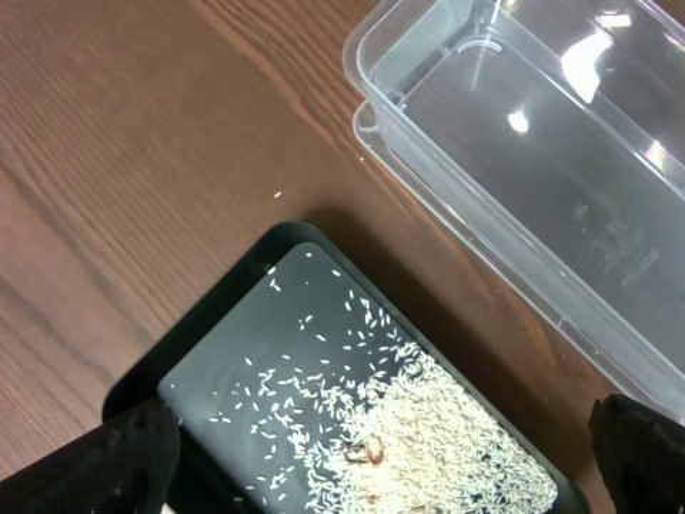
Pixel (493, 259) is at a depth of 318 mm.
The camera sees pixel (548, 369) at a depth of 307 mm.
Between pixel (548, 369) and pixel (534, 266), the distance is 82 mm.
The estimated depth of pixel (130, 327) from the camera is 348 mm.
The estimated distance from pixel (497, 440) to pixel (130, 327) is 271 mm.
The camera sees pixel (534, 266) at a depth of 276 mm.
